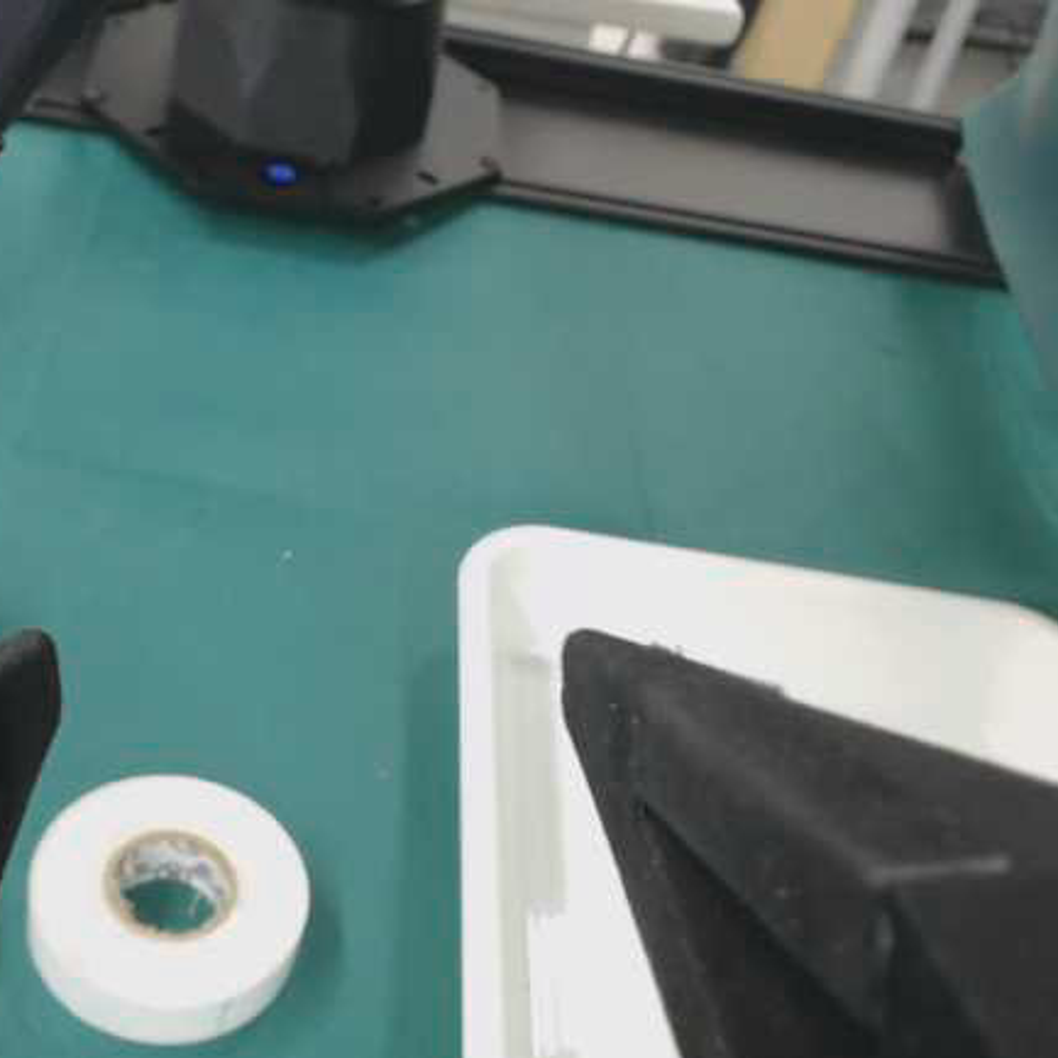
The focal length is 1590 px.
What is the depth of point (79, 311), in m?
0.637
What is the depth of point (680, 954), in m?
0.127
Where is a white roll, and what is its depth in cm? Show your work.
Pixel: (150, 983)
Edges: (30, 911), (306, 911)
Span in the image = 306 - 30 = 276 px
Physical span ≈ 7.3 cm
Distance from the camera = focal length * physical span / span in the image = 1590 * 7.3 / 276 = 42.1 cm
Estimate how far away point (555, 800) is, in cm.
49.5
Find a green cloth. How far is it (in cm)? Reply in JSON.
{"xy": [216, 441], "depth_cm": 59.3}
